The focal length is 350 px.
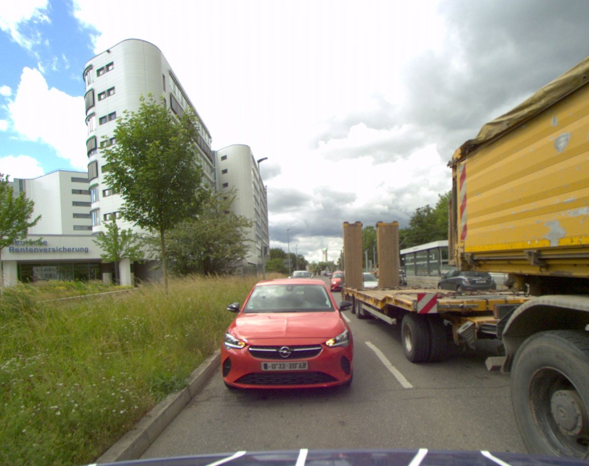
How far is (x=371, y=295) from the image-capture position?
34.3ft

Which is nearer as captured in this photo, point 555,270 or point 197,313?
point 555,270

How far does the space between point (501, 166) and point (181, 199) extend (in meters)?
10.4

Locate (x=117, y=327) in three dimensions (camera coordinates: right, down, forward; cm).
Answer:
(-327, 177, 651)

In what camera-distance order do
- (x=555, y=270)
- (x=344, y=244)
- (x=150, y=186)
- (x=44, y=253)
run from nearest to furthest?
1. (x=555, y=270)
2. (x=150, y=186)
3. (x=344, y=244)
4. (x=44, y=253)

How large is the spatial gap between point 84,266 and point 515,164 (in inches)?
1901

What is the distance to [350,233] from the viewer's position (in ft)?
47.1

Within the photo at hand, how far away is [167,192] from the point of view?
10.8 metres

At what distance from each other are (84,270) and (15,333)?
42303 millimetres

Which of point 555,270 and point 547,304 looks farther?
point 547,304

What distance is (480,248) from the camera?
307cm

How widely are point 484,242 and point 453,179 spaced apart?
867 millimetres

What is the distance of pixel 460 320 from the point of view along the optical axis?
503 centimetres

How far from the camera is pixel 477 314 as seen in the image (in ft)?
16.4

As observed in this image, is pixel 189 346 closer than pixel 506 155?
No

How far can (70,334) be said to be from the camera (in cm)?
543

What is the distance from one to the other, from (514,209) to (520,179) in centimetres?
22

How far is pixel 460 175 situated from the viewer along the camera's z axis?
3.51 meters

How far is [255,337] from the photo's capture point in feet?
14.0

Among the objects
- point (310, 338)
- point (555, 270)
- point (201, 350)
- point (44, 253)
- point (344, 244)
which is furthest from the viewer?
point (44, 253)

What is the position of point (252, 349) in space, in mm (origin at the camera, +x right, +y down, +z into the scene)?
(-486, 1374, 4029)

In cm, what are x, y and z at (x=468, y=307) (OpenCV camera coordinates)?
(277, 119, 541)

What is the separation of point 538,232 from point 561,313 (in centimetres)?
96
